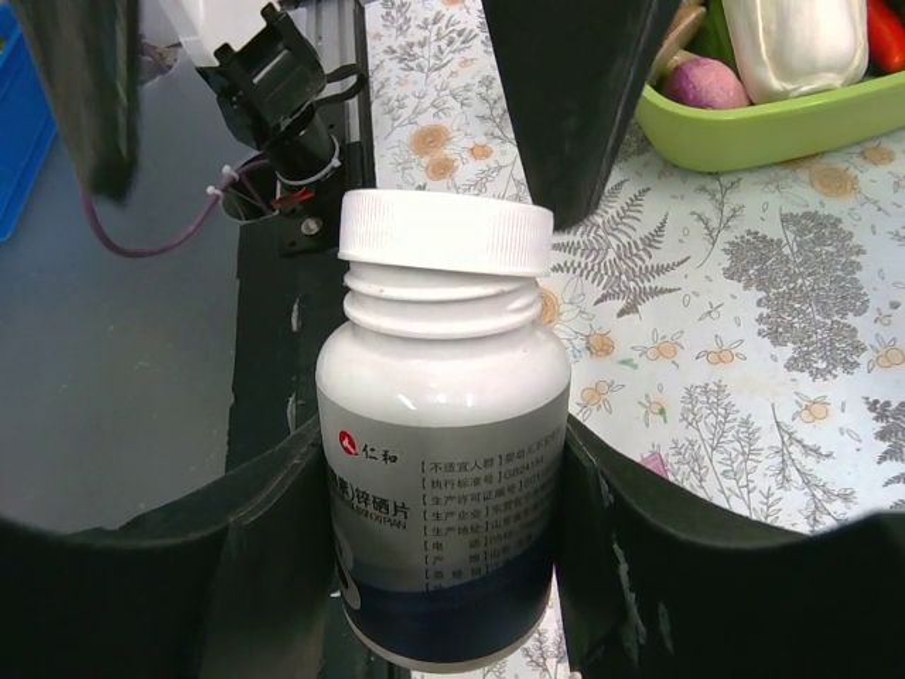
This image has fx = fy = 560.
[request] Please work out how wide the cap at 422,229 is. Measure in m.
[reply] Around 0.012 metres, I'd say.
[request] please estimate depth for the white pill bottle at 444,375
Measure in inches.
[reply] About 3.6 inches.
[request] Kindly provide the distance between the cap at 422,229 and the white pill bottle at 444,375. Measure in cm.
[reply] Close to 2.4 centimetres.
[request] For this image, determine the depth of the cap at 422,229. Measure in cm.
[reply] 8.7 centimetres.
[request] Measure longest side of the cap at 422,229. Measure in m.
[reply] Roughly 0.037 metres.
